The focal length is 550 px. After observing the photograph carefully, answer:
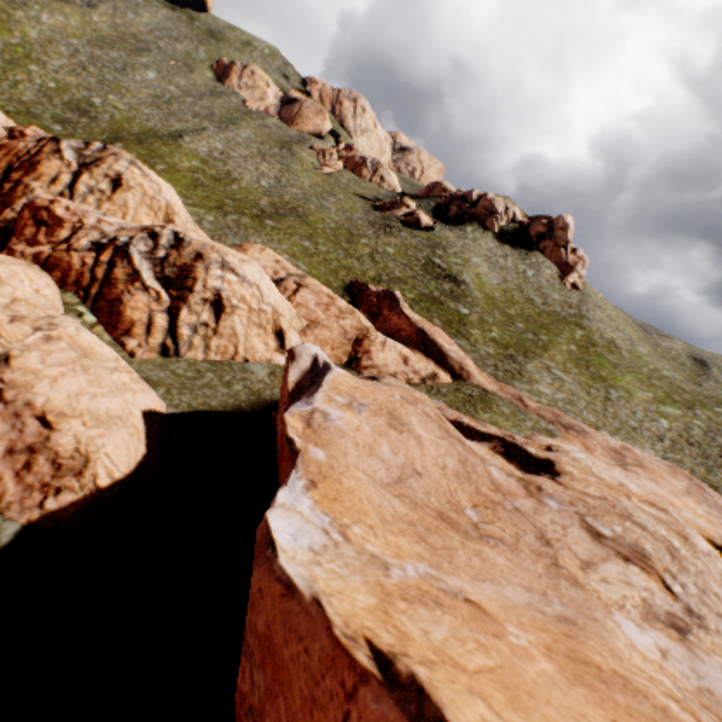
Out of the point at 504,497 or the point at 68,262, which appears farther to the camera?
the point at 68,262

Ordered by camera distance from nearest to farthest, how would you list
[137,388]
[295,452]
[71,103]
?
[295,452] < [137,388] < [71,103]

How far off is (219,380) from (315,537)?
20.7 metres

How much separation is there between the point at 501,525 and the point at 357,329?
76.0 ft

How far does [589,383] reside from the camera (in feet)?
163

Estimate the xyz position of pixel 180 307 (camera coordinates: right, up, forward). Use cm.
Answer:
(-1070, 331, 3325)

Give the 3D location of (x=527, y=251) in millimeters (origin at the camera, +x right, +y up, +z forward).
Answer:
(23604, 15584, 76652)

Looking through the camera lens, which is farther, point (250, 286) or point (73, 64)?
point (73, 64)

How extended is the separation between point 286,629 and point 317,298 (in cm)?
3336

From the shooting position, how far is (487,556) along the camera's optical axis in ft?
55.0

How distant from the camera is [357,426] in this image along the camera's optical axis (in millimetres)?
21157

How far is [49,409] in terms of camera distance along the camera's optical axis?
22.4 metres

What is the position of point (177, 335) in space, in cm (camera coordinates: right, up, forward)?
(-1080, 165, 3308)

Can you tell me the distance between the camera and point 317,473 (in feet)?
53.3

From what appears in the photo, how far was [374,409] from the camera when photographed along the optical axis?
22.6m

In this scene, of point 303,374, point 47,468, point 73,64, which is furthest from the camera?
point 73,64

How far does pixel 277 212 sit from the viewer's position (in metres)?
65.0

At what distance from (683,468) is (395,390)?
2867cm

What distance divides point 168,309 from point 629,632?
91.1 ft

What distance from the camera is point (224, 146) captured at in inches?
3012

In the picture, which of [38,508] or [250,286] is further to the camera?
[250,286]

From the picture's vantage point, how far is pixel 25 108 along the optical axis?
208 feet

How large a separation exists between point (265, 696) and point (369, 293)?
41.8m
